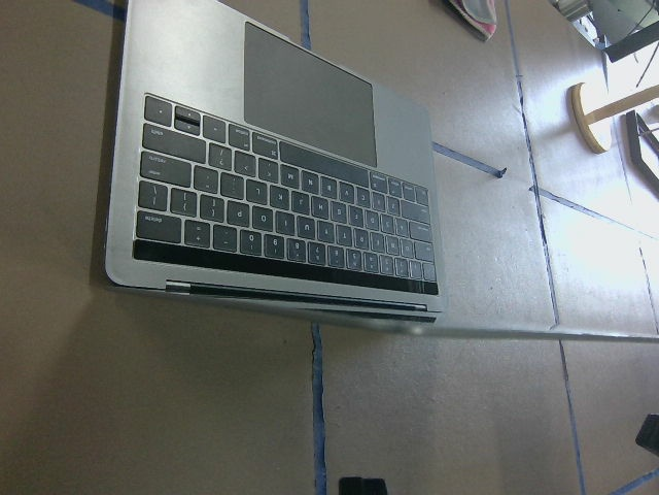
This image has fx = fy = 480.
A straight line from the point at (x=221, y=276) to the keyboard at pixel (x=279, y=206) would be 7 cm long.
For the keyboard at pixel (x=279, y=206) versus the point at (x=84, y=117), closer to the camera is the point at (x=84, y=117).
Between the point at (x=358, y=446) and the point at (x=221, y=276), the one that lies farther from the camera is the point at (x=358, y=446).
